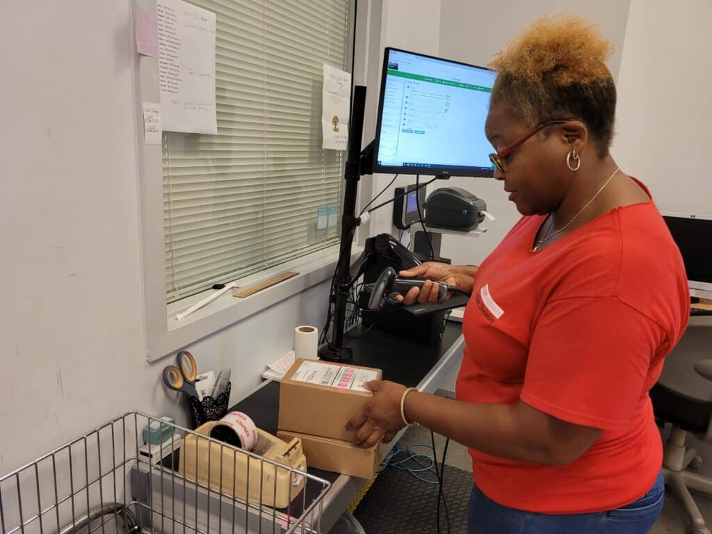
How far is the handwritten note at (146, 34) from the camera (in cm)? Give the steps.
Endpoints: (146, 7), (146, 56)
True size ≈ 9.3 cm
Size in pixels = 56 - 7 = 49 px
Focal length ≈ 510 px
Depth = focal length × true size / size in pixels = 510 × 9.3 / 49 = 96.8 cm
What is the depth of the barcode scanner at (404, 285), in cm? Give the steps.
Endpoints: (368, 299), (451, 288)
True size ≈ 22.2 cm
Size in pixels = √((451 - 368)² + (299 - 288)²) = 84 px
Depth = focal length × true size / size in pixels = 510 × 22.2 / 84 = 134.8 cm
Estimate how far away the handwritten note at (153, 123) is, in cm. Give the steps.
Endpoints: (151, 102), (153, 144)
True size ≈ 8.3 cm
Size in pixels = √((153 - 151)² + (144 - 102)²) = 42 px
Depth = focal length × true size / size in pixels = 510 × 8.3 / 42 = 100.8 cm
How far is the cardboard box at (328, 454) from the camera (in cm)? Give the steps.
Endpoints: (277, 436), (380, 453)
True size ≈ 22.1 cm
Size in pixels = √((380 - 277)² + (453 - 436)²) = 104 px
Depth = focal length × true size / size in pixels = 510 × 22.1 / 104 = 108.4 cm
